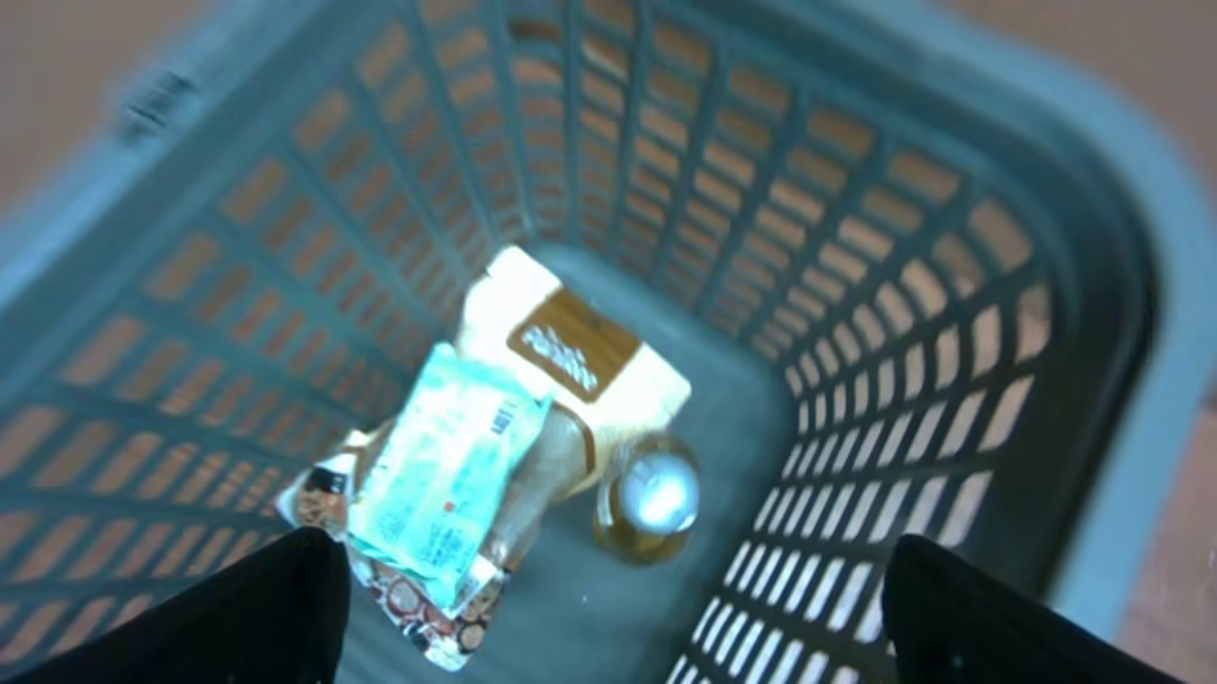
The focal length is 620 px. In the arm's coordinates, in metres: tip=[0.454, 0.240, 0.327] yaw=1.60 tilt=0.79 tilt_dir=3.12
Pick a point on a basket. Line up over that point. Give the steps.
Basket: pixel (989, 285)
Spot straight below the gripper: (583, 556)
Error right in the picture ≈ 0.147 m
Error up in the picture ≈ 0.097 m
Picture right, in the arm's axes = (cos(yaw), sin(yaw)) = (cos(1.60), sin(1.60)) = (-0.029, 1.000)
Picture up, in the arm's axes = (-sin(yaw), cos(yaw)) = (-1.000, -0.029)
Move = error right × picture right + error up × picture up = 0.147 × (-0.029, 1.000) + 0.097 × (-1.000, -0.029) = (-0.101, 0.144) m
Goal = tip + move = (0.454, 0.240) + (-0.101, 0.144) = (0.353, 0.384) m
Distance to move = √((-0.101)² + 0.144²) = 0.176 m
Lined up to begin with (within 0.02 m)? 0.176 ≥ 0.02, so no
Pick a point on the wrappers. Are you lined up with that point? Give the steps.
Wrappers: pixel (449, 483)
Spot straight below the gripper: (583, 556)
Error right in the picture ≈ -0.076 m
Error up in the picture ≈ 0.038 m
Picture right, in the arm's axes = (cos(yaw), sin(yaw)) = (cos(1.60), sin(1.60)) = (-0.029, 1.000)
Picture up, in the arm's axes = (-sin(yaw), cos(yaw)) = (-1.000, -0.029)
Move = error right × picture right + error up × picture up = -0.076 × (-0.029, 1.000) + 0.038 × (-1.000, -0.029) = (-0.036, -0.077) m
Goal = tip + move = (0.454, 0.240) + (-0.036, -0.077) = (0.418, 0.163) m
Distance to move = √((-0.036)² + (-0.077)²) = 0.085 m
Lined up (within 0.02 m)? 0.085 ≥ 0.02, so no
